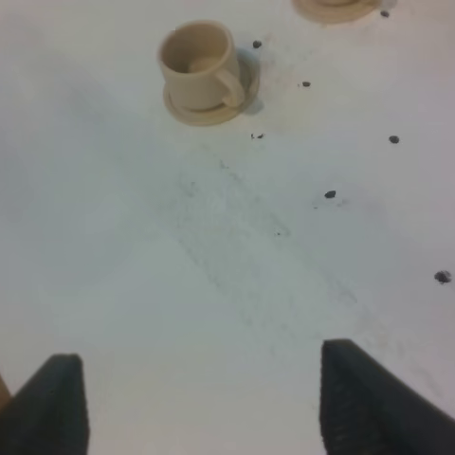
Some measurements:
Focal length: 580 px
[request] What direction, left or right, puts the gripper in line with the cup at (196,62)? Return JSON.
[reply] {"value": "right"}
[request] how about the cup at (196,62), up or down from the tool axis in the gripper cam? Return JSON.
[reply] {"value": "up"}
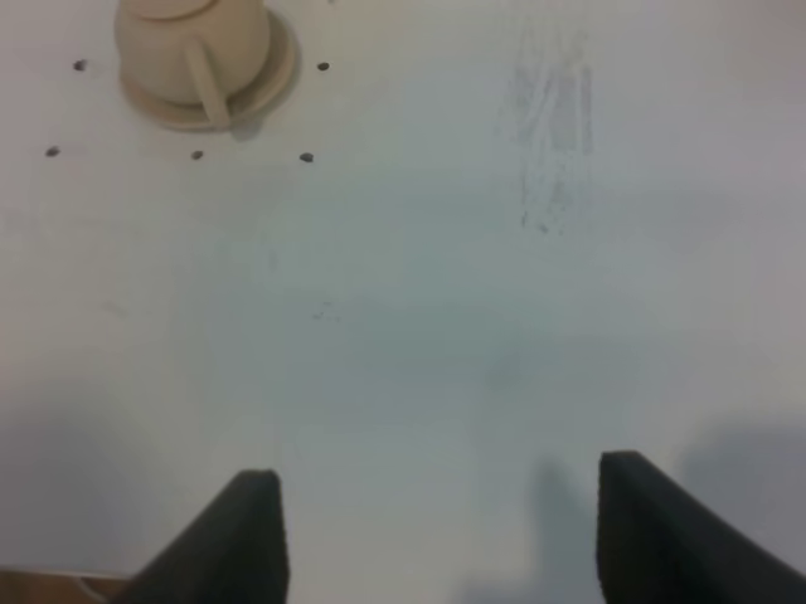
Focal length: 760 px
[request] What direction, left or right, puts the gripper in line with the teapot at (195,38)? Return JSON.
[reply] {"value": "left"}
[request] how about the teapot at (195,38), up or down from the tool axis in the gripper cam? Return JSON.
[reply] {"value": "up"}
